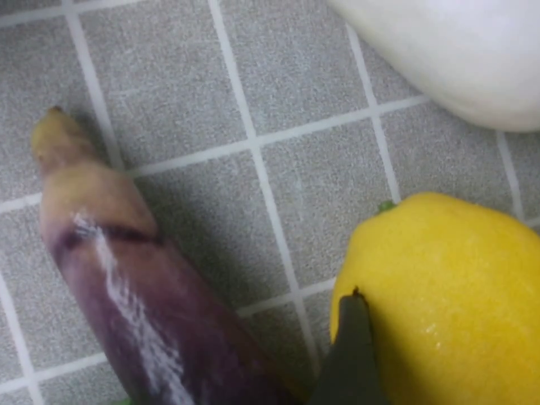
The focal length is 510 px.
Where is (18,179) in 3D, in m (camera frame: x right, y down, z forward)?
(-0.071, -0.007, 0.148)

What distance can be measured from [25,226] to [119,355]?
0.170 feet

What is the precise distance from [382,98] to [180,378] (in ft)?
0.334

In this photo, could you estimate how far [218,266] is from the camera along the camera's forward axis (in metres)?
0.153

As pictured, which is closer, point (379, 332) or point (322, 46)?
point (379, 332)

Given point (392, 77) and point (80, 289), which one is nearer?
point (80, 289)

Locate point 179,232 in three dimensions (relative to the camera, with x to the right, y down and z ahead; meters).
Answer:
(-0.027, 0.009, 0.152)

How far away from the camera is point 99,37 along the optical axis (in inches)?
5.95

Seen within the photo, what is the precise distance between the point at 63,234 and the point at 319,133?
78mm

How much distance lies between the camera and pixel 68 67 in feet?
0.492

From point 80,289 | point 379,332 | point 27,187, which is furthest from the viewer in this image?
point 27,187

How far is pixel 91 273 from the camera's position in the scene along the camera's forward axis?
0.124 m

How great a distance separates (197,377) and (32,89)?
9.3 centimetres

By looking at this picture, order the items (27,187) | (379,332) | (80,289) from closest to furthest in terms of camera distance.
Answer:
(379,332) → (80,289) → (27,187)

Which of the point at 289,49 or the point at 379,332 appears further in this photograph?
the point at 289,49

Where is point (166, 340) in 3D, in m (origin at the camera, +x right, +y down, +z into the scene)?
(-0.024, 0.032, 0.119)

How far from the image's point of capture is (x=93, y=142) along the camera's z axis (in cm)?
15.0

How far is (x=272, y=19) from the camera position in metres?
0.158

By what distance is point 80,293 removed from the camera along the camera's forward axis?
0.126 m

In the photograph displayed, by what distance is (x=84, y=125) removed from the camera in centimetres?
15.0

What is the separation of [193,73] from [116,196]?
4.7 cm

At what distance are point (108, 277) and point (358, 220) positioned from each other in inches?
3.00

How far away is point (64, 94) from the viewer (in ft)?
0.492
